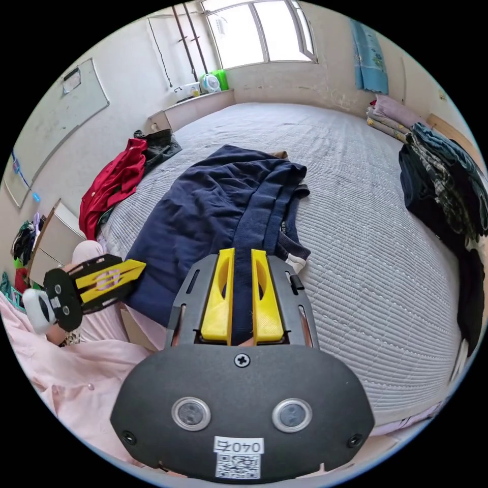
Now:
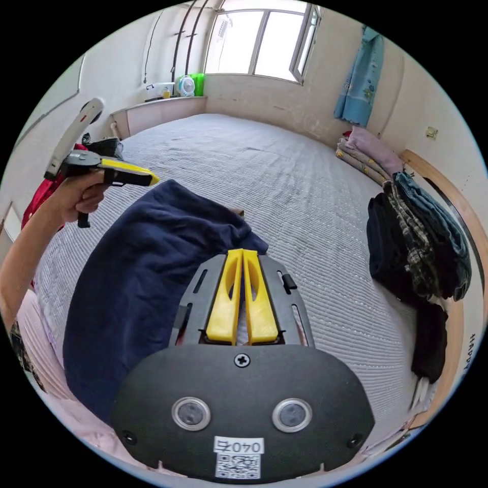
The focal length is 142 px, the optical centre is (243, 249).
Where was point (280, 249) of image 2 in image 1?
[323, 181]
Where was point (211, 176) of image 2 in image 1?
[259, 143]
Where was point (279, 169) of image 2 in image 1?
[315, 135]
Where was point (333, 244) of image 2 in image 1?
[368, 181]
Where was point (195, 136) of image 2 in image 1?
[236, 122]
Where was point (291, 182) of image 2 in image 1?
[326, 143]
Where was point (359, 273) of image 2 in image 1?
[395, 203]
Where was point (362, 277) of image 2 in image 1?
[398, 207]
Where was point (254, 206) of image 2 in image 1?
[298, 157]
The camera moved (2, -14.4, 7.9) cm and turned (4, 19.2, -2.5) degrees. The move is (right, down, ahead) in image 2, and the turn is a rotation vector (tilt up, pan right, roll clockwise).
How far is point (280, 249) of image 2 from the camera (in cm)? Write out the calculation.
Match in image 1: (323, 181)
Lens distortion: too large to triangulate
Depth ≈ 28.6 cm
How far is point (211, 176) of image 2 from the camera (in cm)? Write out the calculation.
Match in image 1: (259, 143)
Lens distortion: too large to triangulate
Depth ≈ 40.6 cm
